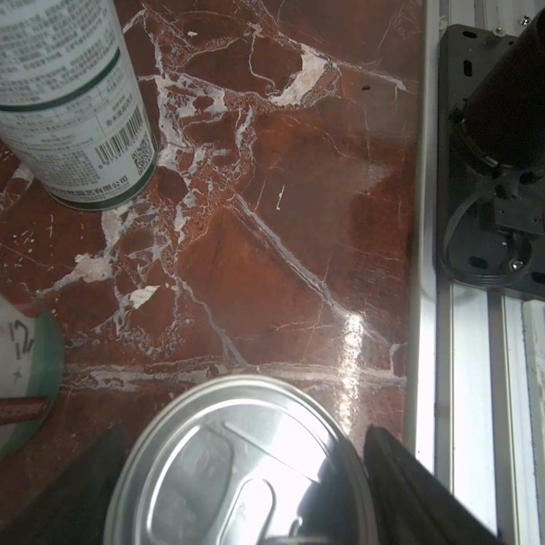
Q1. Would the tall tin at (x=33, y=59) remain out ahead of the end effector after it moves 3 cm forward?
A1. Yep

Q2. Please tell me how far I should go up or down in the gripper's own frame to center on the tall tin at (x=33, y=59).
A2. The gripper should go 10.1 cm up.

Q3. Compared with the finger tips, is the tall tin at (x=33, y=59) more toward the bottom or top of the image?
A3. The tall tin at (x=33, y=59) is nearer the top of the image than the finger tips.

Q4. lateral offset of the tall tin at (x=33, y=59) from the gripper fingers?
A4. Around 7.2 cm left.

